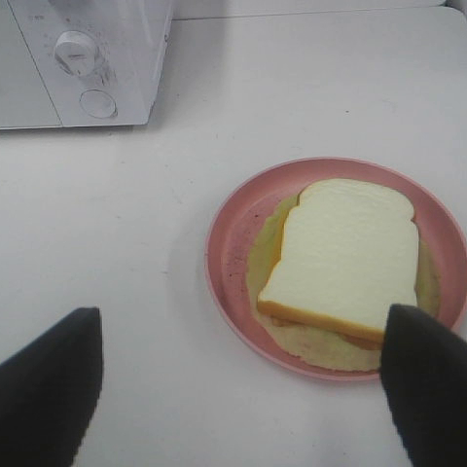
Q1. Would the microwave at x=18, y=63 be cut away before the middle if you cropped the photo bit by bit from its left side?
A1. yes

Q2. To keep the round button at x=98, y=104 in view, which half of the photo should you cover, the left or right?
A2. right

